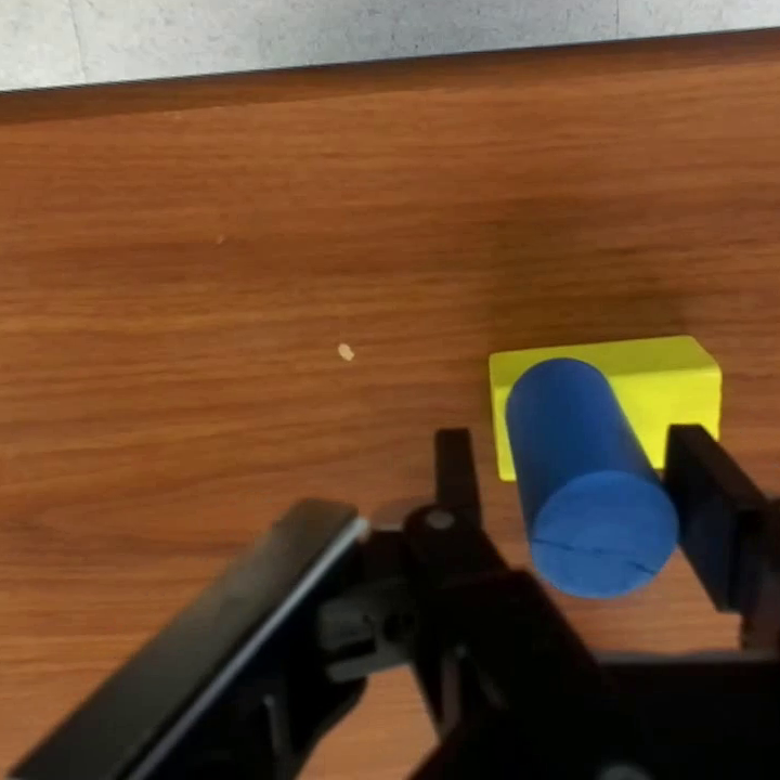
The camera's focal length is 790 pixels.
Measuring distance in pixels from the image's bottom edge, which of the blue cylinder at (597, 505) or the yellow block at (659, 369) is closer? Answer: The blue cylinder.
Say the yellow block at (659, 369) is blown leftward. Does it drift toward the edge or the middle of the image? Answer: The middle.
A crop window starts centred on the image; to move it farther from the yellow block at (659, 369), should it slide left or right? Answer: Left.
